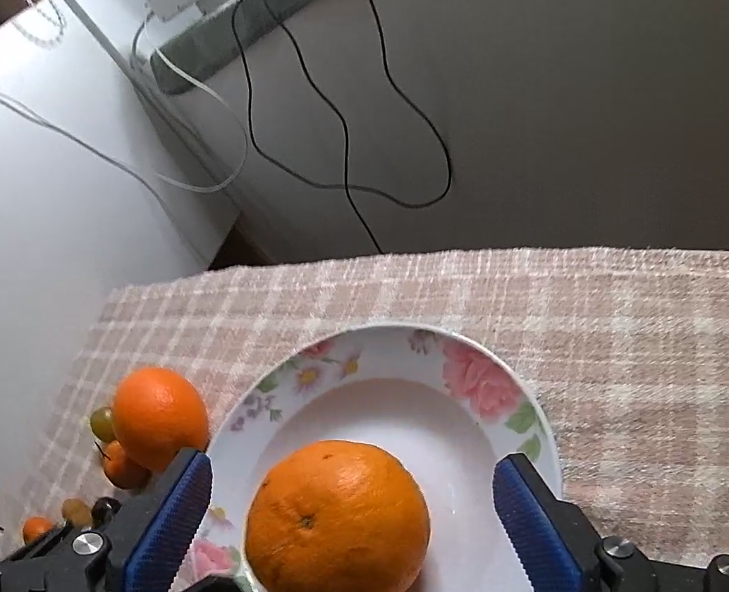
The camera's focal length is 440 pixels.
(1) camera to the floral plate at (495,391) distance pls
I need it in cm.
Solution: 17.6 centimeters.
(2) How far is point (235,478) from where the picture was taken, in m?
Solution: 0.211 meters.
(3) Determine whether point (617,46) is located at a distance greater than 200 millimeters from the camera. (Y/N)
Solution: Y.
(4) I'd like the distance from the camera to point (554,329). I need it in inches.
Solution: 8.4 inches.
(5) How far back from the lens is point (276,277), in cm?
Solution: 34.9 centimeters.
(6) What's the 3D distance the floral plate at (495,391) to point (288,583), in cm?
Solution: 11.3 centimeters.
